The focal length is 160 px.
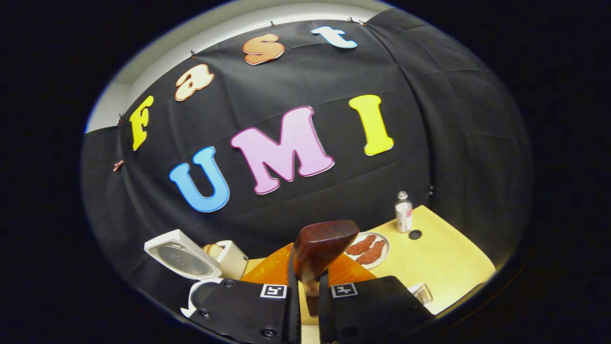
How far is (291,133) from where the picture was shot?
58.2cm

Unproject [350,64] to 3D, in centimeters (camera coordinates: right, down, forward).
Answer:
(21.7, -62.0, 53.1)

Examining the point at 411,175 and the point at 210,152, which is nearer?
the point at 210,152

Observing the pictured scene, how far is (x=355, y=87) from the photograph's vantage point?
22.16 inches

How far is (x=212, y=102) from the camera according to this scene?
1.684 feet

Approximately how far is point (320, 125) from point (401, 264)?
0.66m

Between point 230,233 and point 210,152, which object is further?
point 230,233

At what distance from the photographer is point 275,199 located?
64.4cm

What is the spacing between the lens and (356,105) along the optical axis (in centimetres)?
58.2

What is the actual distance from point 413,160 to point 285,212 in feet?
2.41

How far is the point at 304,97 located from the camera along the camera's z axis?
1.811ft

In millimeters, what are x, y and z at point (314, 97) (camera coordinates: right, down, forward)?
(36, -374, 557)

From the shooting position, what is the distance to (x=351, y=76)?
54.7 centimetres

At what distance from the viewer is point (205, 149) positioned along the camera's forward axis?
21.92 inches

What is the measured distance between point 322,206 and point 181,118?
2.754ft

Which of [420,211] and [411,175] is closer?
[420,211]

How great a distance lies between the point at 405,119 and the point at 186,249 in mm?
1073

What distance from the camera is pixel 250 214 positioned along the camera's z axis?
65.0 centimetres

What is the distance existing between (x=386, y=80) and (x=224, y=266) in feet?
4.12

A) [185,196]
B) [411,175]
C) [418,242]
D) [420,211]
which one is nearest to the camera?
[418,242]

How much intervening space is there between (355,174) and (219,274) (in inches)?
27.71

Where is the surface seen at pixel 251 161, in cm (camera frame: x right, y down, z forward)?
(-22.0, -7.2, 59.2)

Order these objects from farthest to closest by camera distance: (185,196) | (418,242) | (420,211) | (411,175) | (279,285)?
1. (411,175)
2. (185,196)
3. (420,211)
4. (418,242)
5. (279,285)
